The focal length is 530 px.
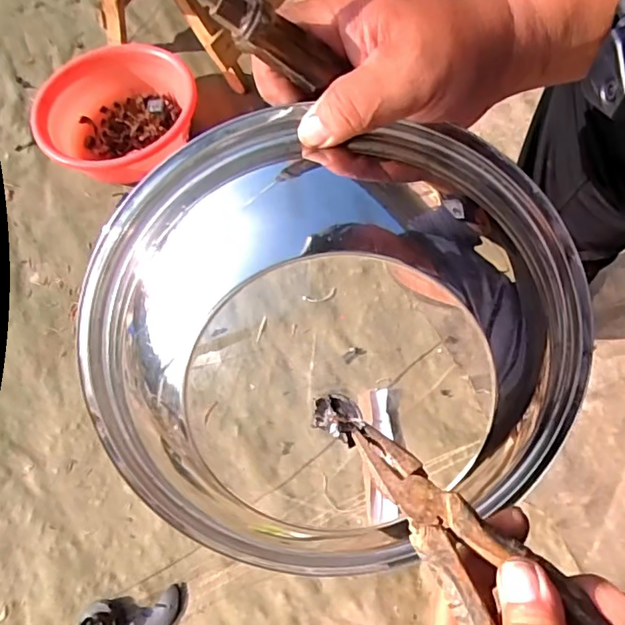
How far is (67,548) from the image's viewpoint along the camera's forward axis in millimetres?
652

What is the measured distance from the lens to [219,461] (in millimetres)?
683

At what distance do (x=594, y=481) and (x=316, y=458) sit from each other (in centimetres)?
33.8

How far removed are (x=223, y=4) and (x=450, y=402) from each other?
57.4 cm

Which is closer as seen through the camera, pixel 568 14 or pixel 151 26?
pixel 568 14

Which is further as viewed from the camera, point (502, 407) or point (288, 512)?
point (288, 512)

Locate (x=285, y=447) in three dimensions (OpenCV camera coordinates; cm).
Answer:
(-3.5, 17.7, 69.3)

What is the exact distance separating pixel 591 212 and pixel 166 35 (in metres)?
0.91

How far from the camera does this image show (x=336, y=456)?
2.194 feet

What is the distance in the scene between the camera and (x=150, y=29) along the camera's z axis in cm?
102.9

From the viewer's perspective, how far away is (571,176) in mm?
426

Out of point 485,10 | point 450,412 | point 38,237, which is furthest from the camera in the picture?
point 38,237

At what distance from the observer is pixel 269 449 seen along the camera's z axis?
69.2cm

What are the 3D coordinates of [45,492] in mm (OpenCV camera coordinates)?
(-343, 231, 680)

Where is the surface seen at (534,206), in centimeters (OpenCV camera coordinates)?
(12.3, -5.8, 29.2)

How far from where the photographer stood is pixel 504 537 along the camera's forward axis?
0.742ft

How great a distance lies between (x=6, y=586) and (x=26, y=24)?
1.00 meters

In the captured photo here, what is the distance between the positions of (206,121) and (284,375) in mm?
441

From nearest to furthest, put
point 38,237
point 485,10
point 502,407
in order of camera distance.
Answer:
point 485,10 < point 502,407 < point 38,237

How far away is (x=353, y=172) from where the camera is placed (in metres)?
0.26

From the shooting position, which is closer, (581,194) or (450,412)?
(581,194)

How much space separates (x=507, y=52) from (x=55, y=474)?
2.297 ft

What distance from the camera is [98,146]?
90.1cm
